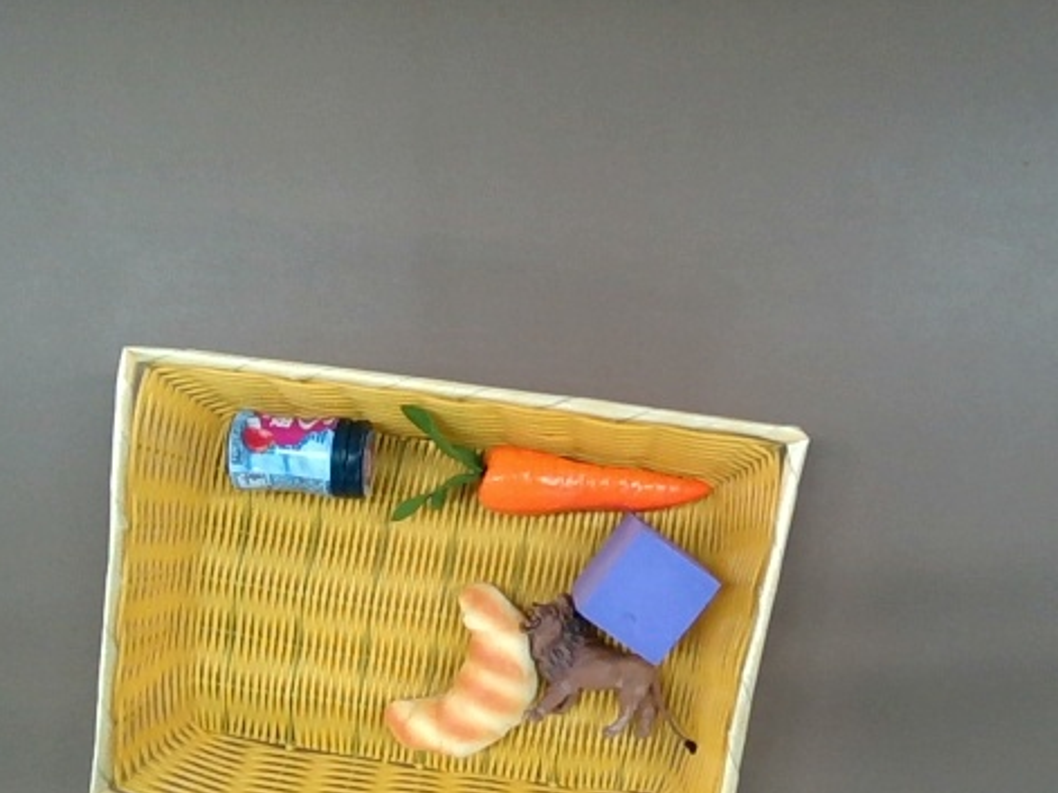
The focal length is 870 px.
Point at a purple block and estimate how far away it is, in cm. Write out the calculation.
Location: (641, 589)
Edges: (598, 555), (688, 626)
Size in pixels = √((688 − 598)² + (626 − 555)²) = 115 px
True size ≈ 6.6 cm
Depth = focal length × true size / size in pixels = 870 × 6.6 / 115 = 49.9 cm
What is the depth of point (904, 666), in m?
0.57
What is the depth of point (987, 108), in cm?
52.5
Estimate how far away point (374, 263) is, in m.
0.54
